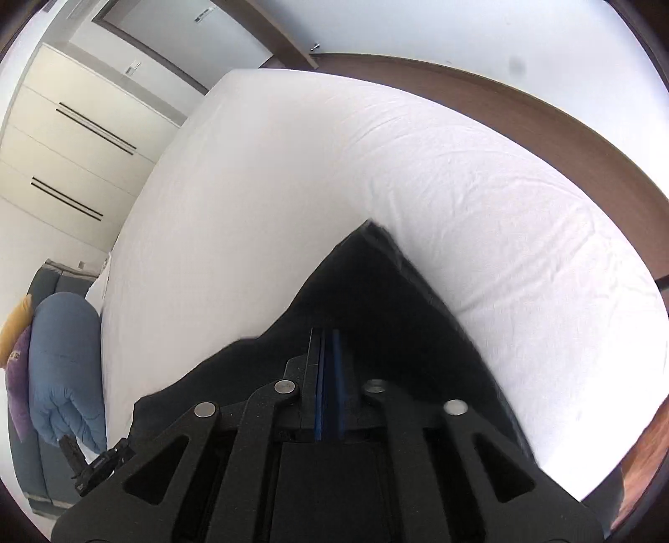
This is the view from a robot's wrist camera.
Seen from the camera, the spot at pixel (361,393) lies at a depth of 75 millimetres.
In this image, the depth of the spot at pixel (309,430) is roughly 62 millimetres.
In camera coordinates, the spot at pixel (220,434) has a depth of 58 millimetres.
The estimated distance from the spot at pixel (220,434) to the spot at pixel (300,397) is 28 millimetres.
